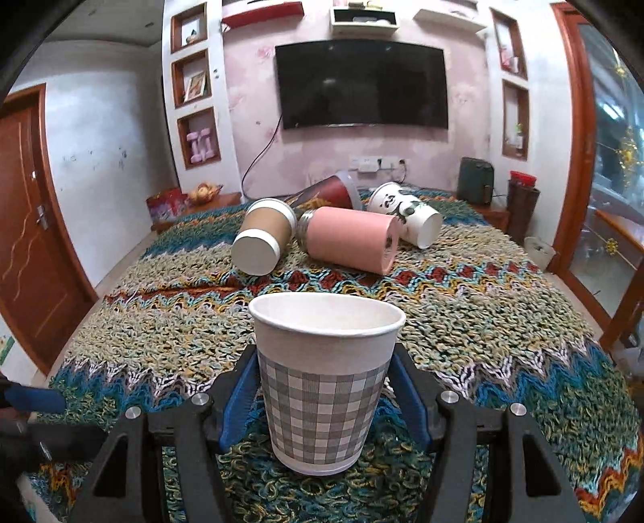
> Do you have the panda cup in sight? Answer yes or no.
Yes.
> Find a checked cup and give the pixel.
324,386
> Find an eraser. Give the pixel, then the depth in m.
No eraser in view.
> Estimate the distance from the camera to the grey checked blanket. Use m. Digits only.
Not found.
> Locate a red cup and estimate the distance from the camera (m).
330,193, 0.328 m
> Give the pixel coordinates of the dark television.
362,85
